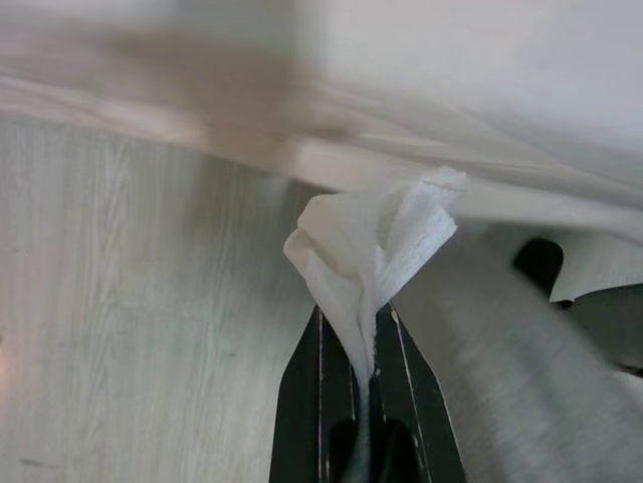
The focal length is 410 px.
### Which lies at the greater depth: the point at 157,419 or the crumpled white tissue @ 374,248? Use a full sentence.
Of the pair the point at 157,419 and the crumpled white tissue @ 374,248, the one farther out is the point at 157,419.

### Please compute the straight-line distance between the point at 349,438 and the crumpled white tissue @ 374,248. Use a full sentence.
The distance separating the point at 349,438 and the crumpled white tissue @ 374,248 is roughly 40 mm.

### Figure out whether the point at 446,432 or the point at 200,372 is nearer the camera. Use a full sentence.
Of the point at 200,372 and the point at 446,432, the one in front from the camera's view is the point at 446,432.

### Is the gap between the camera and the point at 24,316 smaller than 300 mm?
No

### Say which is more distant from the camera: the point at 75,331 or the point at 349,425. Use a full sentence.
Between the point at 75,331 and the point at 349,425, the more distant from the lens is the point at 75,331.

